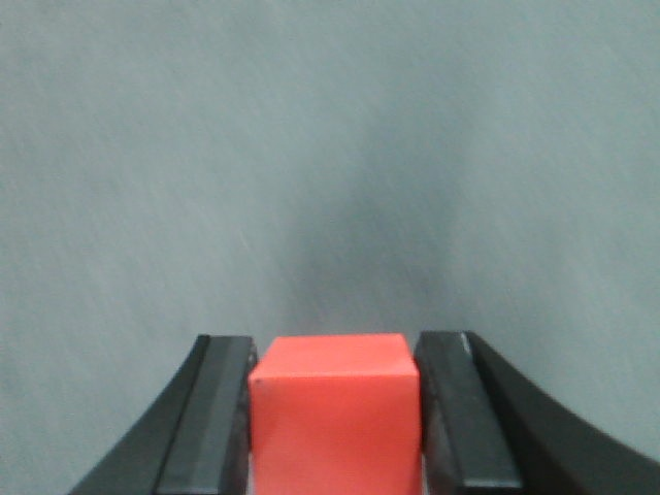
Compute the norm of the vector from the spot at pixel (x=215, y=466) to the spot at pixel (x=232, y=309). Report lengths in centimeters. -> 19.1 cm
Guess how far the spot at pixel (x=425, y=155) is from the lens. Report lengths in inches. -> 11.5 in
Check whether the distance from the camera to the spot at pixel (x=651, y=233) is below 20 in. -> Yes
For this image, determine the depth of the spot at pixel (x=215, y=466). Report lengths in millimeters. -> 75 mm
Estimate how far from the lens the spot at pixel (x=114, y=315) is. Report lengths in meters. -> 0.259 m
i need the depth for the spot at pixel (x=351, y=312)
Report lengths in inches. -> 10.4 in
